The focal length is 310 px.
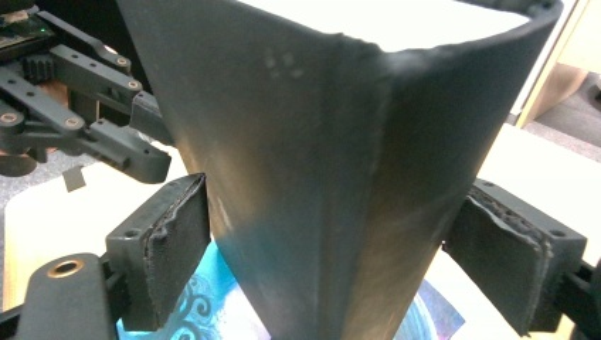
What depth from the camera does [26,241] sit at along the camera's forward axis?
1.040 feet

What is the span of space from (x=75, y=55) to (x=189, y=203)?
0.170 meters

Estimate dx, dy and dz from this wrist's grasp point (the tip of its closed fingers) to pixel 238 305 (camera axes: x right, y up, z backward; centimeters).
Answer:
(-5.3, -9.2, -11.1)

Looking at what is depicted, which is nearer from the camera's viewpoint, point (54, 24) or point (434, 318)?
point (54, 24)

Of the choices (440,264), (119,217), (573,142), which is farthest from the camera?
(573,142)

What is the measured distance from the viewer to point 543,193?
0.336 metres

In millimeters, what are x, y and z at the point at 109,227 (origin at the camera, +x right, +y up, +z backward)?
(-203, -62, -327)

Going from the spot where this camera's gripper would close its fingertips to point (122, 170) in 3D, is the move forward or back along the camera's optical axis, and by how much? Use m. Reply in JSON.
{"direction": "forward", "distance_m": 0.048}

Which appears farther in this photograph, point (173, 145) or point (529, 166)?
point (529, 166)

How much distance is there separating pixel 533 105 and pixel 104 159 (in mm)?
1640

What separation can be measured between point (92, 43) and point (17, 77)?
0.050 metres

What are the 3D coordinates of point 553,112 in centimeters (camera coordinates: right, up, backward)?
(122.7, 27.6, -147.4)

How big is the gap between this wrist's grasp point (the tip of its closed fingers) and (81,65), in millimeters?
165

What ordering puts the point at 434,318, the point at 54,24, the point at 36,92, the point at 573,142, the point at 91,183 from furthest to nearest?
the point at 573,142 > the point at 91,183 > the point at 434,318 > the point at 54,24 > the point at 36,92

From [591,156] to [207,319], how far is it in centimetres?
161.0

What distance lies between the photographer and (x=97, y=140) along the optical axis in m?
0.154

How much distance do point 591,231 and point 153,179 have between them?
0.390 meters

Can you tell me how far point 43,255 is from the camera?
0.303 metres

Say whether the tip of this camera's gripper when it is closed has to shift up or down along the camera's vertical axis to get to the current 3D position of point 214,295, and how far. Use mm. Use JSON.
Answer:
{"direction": "down", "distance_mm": 87}

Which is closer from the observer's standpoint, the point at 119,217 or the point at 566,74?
the point at 119,217

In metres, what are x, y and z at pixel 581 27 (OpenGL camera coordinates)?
(1.007, 0.507, -1.094)

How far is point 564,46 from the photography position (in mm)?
1150

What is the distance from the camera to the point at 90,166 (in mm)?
403

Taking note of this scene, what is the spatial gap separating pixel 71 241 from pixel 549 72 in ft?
5.271

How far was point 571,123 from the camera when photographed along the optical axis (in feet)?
4.584

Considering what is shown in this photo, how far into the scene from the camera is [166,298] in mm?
63

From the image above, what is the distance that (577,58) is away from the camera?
113.9cm
